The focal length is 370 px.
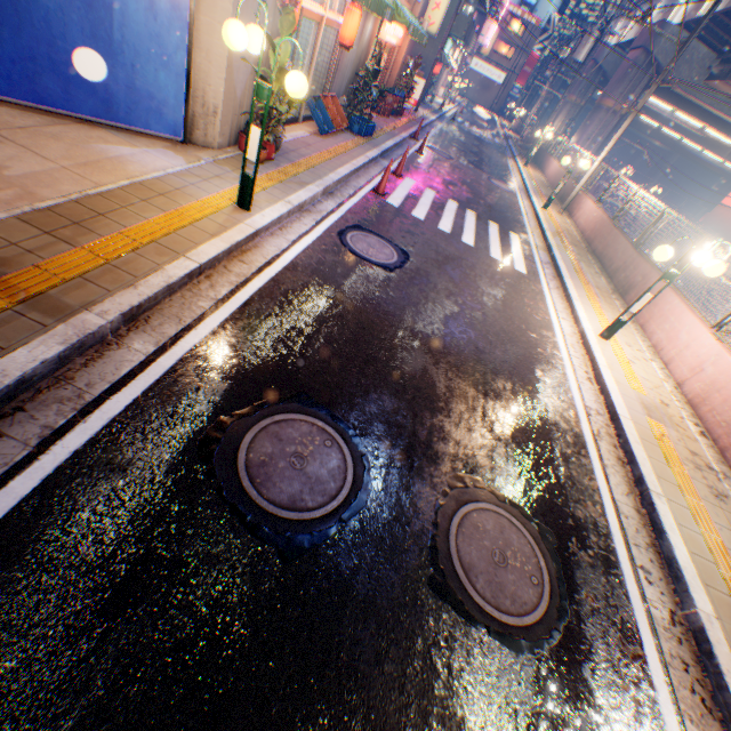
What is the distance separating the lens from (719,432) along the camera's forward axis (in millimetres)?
6137

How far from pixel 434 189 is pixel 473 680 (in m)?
12.5

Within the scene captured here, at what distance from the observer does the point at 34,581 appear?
6.95 ft

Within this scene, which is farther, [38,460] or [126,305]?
[126,305]

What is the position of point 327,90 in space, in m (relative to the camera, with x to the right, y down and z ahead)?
(-1.19, -8.51, 11.32)

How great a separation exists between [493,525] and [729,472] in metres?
4.84

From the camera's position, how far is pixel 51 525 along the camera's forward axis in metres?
2.32

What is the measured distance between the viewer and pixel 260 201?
20.1 feet

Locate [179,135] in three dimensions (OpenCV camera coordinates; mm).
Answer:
(-3186, -3950, 6273)

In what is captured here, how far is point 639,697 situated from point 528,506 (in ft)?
5.25

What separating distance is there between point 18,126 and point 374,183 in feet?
23.7

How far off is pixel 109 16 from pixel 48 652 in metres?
7.15

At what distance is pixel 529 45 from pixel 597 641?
3162 inches

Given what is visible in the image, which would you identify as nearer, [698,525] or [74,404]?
[74,404]

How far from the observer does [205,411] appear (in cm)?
328

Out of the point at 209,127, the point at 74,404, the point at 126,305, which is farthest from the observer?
the point at 209,127

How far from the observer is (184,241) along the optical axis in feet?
15.0

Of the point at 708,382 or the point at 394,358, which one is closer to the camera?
the point at 394,358

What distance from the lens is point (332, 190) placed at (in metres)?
8.33

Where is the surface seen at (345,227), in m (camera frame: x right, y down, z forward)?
(-0.39, -2.71, 7.21)

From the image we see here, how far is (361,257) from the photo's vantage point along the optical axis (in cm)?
657

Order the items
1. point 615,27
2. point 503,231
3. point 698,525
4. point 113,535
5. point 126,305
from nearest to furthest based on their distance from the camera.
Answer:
point 113,535 → point 126,305 → point 698,525 → point 503,231 → point 615,27

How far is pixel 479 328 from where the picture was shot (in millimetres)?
6395
